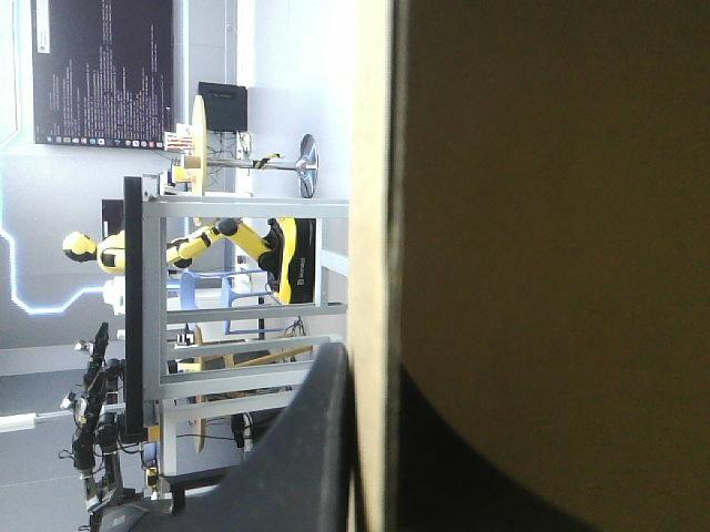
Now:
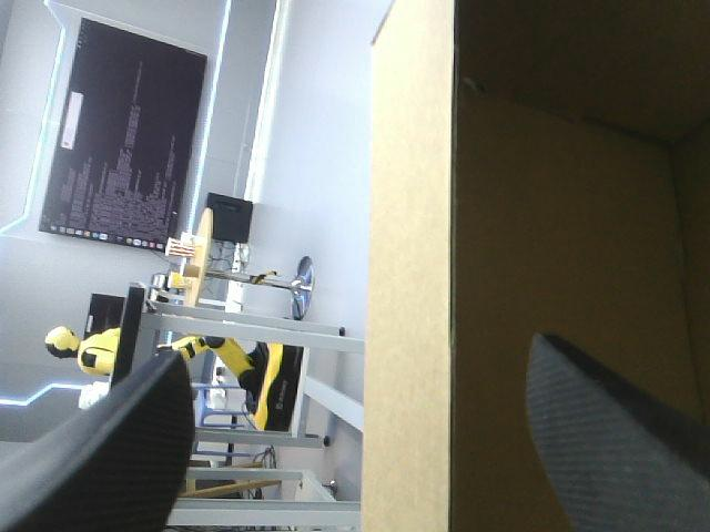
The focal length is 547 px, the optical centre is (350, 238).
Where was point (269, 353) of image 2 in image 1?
[283, 233]
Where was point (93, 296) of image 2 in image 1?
[103, 202]
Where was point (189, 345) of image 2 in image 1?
[203, 235]
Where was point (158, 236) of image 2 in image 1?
[155, 135]
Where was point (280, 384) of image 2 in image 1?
[298, 261]
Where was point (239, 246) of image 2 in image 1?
[239, 135]
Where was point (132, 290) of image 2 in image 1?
[128, 180]
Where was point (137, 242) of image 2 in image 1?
[135, 143]
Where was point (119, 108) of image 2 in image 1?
out of view
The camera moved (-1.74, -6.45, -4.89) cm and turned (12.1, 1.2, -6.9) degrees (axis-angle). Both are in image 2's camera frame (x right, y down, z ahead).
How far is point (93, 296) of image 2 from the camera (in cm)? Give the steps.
In image 1: (103, 202)
Lens distortion: small
Corrected for the turn = (103, 202) rotated by (-12.1, -1.2, 6.9) degrees = (88, 287)
Parallax in y = 287 - 296 = -9 px, too small to triangulate
Estimated depth ~ 470.7 cm
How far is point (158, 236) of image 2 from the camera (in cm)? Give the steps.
In image 1: (155, 135)
Lens distortion: small
Corrected for the turn = (155, 135) rotated by (-12.1, -1.2, 6.9) degrees = (153, 228)
Parallax in y = 228 - 236 = -8 px, too small to triangulate
Estimated depth ~ 510.2 cm
